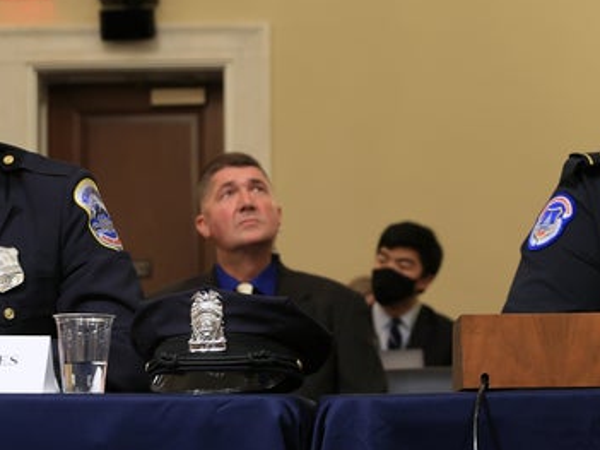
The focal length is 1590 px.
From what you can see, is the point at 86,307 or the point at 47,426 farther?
the point at 86,307

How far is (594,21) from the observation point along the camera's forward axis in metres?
6.10

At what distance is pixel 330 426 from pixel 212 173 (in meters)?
2.59

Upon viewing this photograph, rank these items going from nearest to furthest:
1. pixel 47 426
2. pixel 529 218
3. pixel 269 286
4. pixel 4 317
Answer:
1. pixel 47 426
2. pixel 4 317
3. pixel 269 286
4. pixel 529 218

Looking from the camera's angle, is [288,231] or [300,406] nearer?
[300,406]

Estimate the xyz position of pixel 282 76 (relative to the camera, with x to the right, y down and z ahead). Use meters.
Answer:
(-0.07, -0.58, 6.16)

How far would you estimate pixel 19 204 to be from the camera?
275 centimetres

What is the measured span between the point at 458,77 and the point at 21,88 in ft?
5.59

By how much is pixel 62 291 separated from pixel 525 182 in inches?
141

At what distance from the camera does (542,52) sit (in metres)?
6.10

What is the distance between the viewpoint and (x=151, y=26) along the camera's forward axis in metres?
6.13

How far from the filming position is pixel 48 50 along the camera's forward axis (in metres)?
6.21

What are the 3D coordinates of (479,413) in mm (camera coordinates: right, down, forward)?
(198, 208, 1752)

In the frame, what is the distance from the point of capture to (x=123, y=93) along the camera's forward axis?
644 centimetres

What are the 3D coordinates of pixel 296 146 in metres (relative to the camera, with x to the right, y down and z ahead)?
(-0.01, -0.30, 6.14)

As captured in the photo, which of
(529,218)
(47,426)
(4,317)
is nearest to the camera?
(47,426)

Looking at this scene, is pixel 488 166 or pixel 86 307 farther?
pixel 488 166

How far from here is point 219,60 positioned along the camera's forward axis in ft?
20.3

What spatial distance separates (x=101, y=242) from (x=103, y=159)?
3752mm

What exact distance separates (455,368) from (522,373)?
0.29ft

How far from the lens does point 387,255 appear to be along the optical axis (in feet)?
18.2

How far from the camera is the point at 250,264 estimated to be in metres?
4.19

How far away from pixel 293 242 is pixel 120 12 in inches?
43.4
